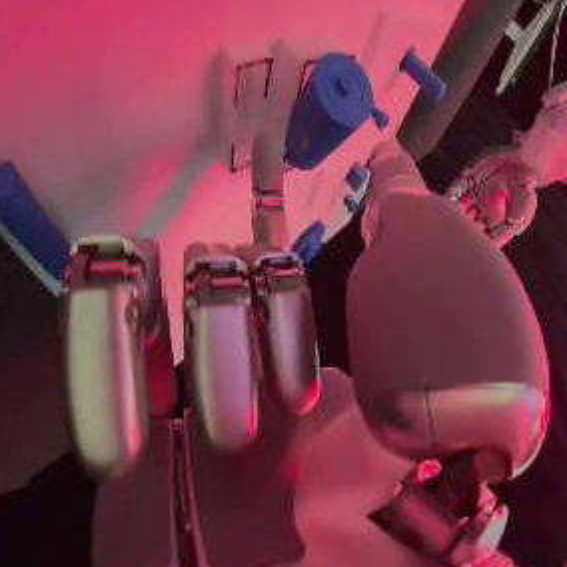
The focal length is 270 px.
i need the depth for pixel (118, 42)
7.0 cm.
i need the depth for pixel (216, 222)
18.9 cm.
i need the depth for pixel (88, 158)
9.3 cm.
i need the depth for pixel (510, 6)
27.2 cm.
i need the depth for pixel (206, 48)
9.4 cm.
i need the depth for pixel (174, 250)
17.8 cm.
